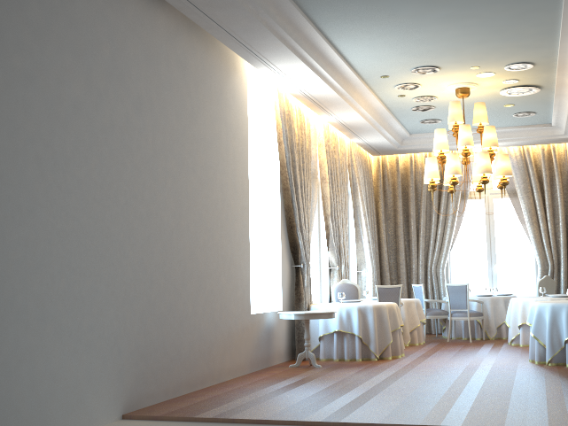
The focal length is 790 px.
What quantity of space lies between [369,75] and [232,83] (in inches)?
105

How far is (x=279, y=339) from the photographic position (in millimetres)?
11679

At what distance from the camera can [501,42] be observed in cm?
1044

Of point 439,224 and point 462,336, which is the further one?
point 439,224

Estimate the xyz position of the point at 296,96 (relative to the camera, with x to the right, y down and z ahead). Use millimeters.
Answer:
(193, -1820, 12168)

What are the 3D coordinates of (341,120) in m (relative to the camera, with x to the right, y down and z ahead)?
(1.03, -1.67, 14.03)

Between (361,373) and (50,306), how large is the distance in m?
5.01

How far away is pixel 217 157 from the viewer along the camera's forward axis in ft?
31.8

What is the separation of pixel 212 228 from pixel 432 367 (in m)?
3.63

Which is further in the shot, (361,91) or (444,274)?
(444,274)

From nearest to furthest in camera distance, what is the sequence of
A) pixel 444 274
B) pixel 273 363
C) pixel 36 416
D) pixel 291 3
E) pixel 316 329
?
pixel 36 416 → pixel 291 3 → pixel 273 363 → pixel 316 329 → pixel 444 274

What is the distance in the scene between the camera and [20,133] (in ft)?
19.6

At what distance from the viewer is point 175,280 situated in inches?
332

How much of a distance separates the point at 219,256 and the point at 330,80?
3.43 m

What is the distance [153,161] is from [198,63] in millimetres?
1752

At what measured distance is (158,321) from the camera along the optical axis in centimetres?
800

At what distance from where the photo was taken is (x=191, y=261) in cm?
884

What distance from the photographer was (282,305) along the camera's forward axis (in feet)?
38.9

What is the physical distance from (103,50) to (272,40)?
2708 mm

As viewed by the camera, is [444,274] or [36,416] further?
[444,274]

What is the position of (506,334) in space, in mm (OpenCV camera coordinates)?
(4371, 2382, 15501)

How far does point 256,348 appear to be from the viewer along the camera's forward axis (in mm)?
10721

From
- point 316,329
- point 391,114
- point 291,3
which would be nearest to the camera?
point 291,3
